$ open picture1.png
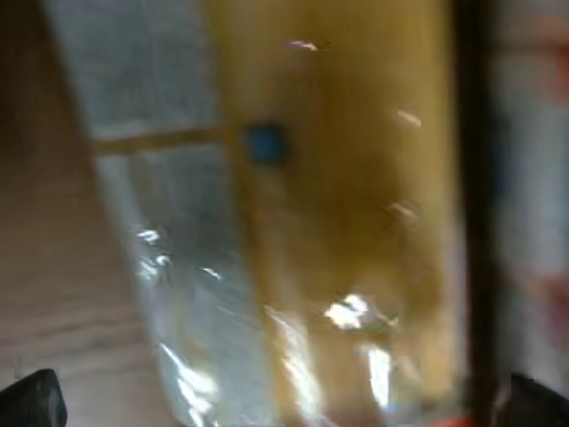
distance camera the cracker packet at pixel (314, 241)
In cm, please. 10.1 cm
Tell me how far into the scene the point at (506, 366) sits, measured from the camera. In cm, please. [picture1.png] 12.2 cm
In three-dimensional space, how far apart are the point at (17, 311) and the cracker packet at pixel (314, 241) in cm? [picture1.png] 11.7 cm
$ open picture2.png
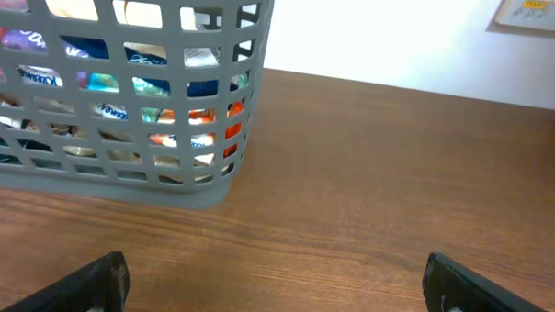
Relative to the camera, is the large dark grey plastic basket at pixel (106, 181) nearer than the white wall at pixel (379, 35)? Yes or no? Yes
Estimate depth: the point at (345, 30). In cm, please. 54.9 cm
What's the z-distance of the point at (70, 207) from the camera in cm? 28.6 cm
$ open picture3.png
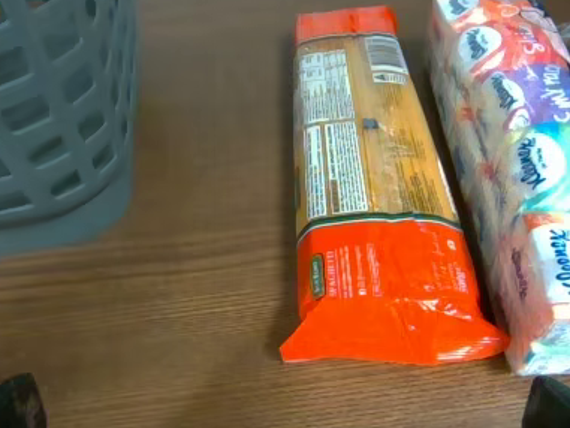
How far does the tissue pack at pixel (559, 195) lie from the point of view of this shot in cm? 20.8 cm
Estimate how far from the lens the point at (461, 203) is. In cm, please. 28.9 cm
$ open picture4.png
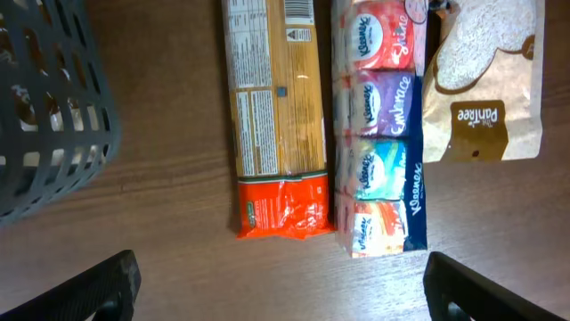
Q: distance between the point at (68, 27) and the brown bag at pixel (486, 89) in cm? 37.2 cm
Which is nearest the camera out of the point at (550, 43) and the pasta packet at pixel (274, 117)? The pasta packet at pixel (274, 117)
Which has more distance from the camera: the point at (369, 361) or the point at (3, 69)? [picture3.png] The point at (369, 361)
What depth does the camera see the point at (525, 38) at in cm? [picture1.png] 9.5 cm
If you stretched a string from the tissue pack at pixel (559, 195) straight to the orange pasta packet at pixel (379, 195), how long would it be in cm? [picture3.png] 8.3 cm
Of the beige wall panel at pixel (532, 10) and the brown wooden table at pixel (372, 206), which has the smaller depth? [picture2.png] The brown wooden table
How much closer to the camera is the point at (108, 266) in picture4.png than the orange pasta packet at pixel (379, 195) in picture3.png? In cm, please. 17.5 cm
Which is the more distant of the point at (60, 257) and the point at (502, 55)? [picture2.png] The point at (502, 55)
